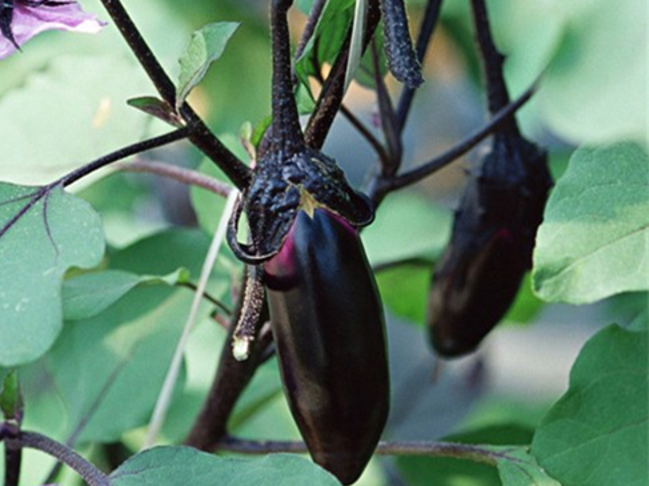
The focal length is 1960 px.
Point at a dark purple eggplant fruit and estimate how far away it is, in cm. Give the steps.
Pixel: (489, 245)
Endpoints: (447, 357), (527, 141)
Size in pixels = √((527 - 447)² + (357 - 141)²) = 230 px
Actual size ≈ 8.9 cm
Distance = focal length · actual size / size in pixels = 1960 · 8.9 / 230 = 75.8 cm
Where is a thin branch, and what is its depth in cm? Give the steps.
Pixel: (381, 448)
Endpoints: (216, 445), (512, 458)
Size in pixels = √((512 - 216)² + (458 - 445)²) = 296 px
Actual size ≈ 10.5 cm
Distance = focal length · actual size / size in pixels = 1960 · 10.5 / 296 = 69.5 cm
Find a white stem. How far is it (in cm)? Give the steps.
Pixel: (188, 326)
Endpoints: (148, 446), (233, 188)
Size in pixels = √((233 - 148)² + (446 - 188)²) = 272 px
Actual size ≈ 9.0 cm
Distance = focal length · actual size / size in pixels = 1960 · 9.0 / 272 = 64.9 cm
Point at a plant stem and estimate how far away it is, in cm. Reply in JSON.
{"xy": [149, 59], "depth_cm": 60.8}
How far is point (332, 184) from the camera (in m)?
0.588
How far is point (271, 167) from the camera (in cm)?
59.0
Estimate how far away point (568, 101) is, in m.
0.498
